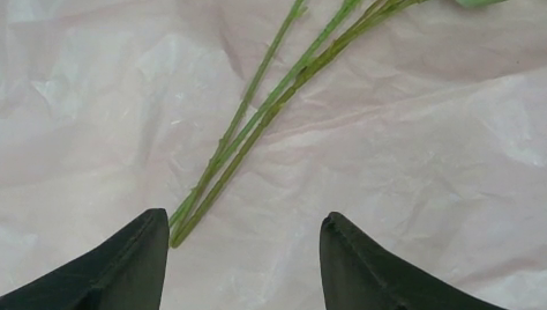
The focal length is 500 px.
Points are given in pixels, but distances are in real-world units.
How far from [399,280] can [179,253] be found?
315 mm

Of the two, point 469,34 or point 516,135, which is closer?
point 516,135

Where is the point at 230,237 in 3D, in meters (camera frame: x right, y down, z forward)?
(-0.034, 0.064, 0.384)

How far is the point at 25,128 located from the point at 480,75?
1.186 ft

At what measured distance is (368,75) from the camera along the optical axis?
393mm

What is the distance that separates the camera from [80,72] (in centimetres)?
40.6

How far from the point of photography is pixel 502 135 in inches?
14.41

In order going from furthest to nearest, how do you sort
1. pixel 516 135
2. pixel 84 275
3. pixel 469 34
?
pixel 469 34 → pixel 516 135 → pixel 84 275

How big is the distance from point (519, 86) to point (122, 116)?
0.30 metres

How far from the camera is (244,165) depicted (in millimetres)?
395

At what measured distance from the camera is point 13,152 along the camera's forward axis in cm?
40.2

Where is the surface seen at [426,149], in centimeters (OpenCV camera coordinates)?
(11.2, -0.4, 37.4)

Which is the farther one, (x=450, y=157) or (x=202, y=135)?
(x=202, y=135)

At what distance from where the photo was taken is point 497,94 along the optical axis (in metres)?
0.37

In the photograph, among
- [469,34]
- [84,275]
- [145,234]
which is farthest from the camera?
[469,34]

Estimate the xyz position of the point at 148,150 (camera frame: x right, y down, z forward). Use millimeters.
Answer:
(-103, -3, 405)

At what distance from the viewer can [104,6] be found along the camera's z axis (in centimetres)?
41.0

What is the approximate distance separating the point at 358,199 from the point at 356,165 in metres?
0.03

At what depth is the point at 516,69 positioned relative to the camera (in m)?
0.38

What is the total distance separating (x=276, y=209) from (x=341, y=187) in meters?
0.05

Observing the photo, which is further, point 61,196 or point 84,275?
point 61,196

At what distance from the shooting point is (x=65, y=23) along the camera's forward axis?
0.41m

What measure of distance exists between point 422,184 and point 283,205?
0.341 ft
